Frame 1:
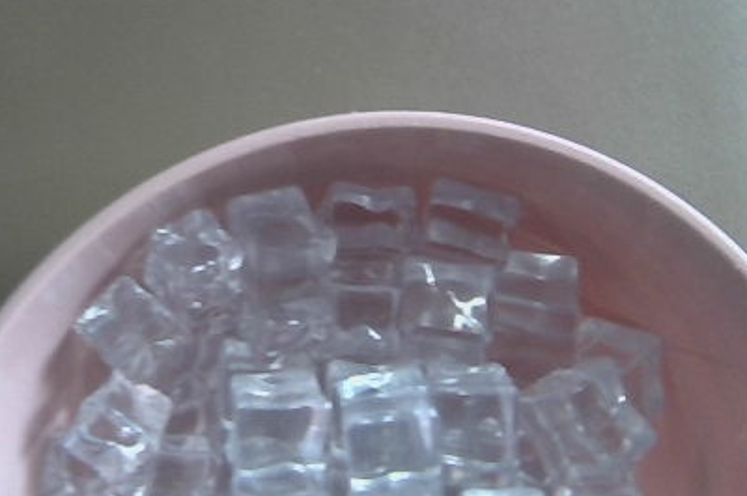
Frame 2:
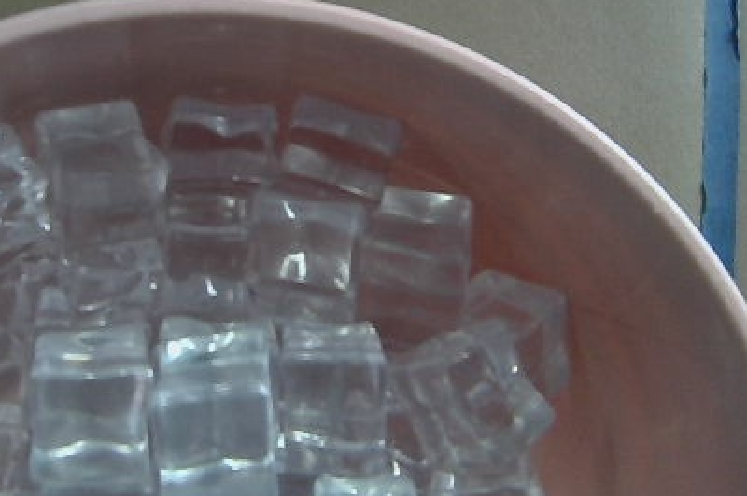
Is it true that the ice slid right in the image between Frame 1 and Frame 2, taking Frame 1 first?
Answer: Yes
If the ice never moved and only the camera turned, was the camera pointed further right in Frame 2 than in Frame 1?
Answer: No
